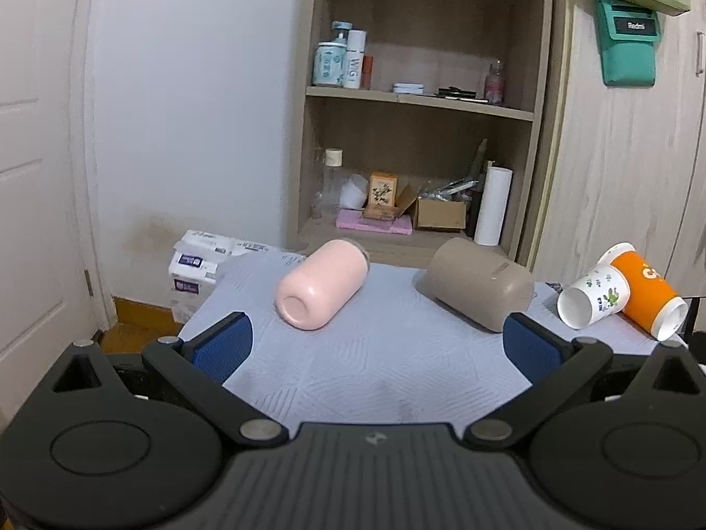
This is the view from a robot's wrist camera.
Question: In the camera image, is it false that the pink cup at (311, 294) isn't on the white printed paper cup at (598, 294)'s right?
a: yes
b: no
Answer: b

Question: If a cloth were dragged sideways across the view toward the left, which would be the final one it met, the pink cup at (311, 294) or the orange cup at (653, 306)?
a: the orange cup
b: the pink cup
Answer: b

